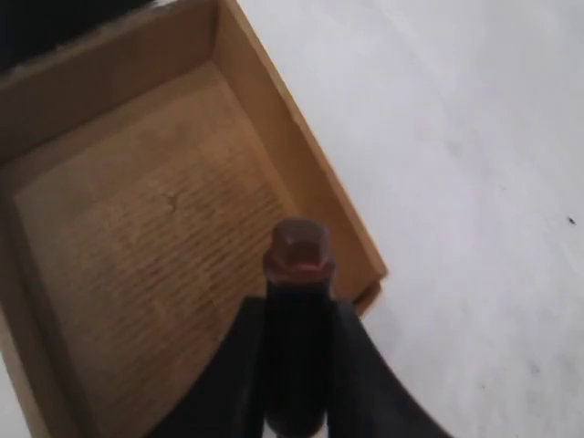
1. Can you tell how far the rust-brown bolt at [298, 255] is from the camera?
0.100 m.
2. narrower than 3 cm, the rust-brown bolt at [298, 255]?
Yes.
